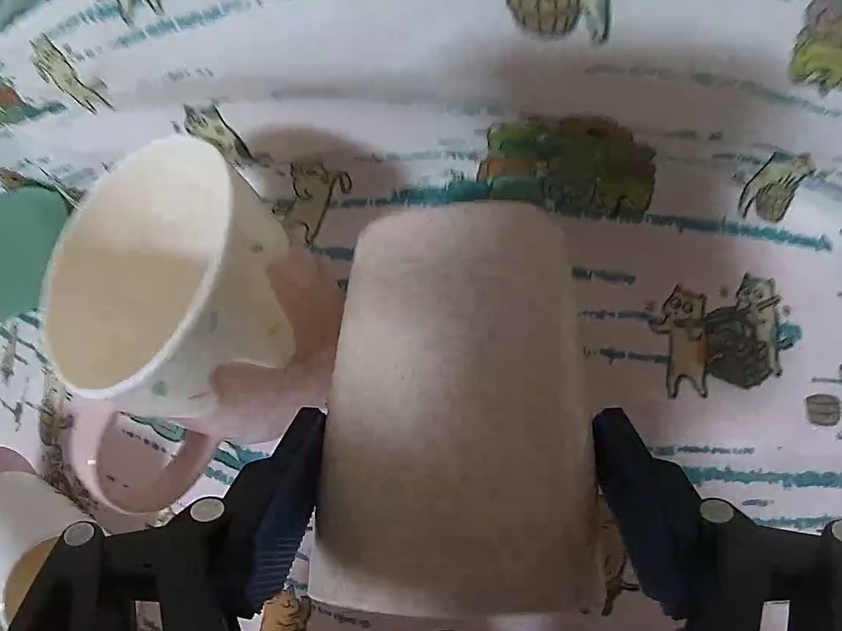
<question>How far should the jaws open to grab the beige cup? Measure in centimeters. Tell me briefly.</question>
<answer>Looks like 6.3 cm.</answer>
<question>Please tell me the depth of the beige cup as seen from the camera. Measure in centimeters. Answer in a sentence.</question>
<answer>I'd estimate 10.6 cm.</answer>
